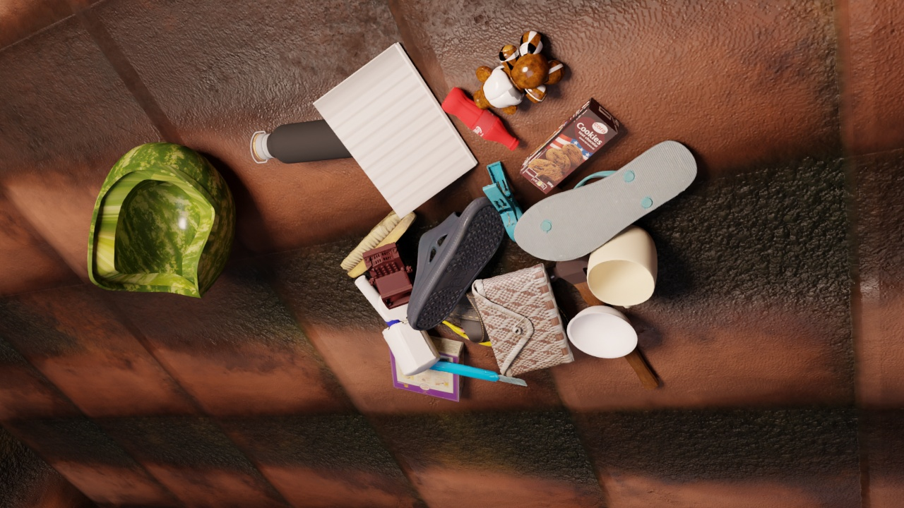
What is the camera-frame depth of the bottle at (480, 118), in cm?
90.3
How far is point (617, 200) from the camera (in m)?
0.893
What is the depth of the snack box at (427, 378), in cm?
129.9
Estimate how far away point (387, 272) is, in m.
1.062
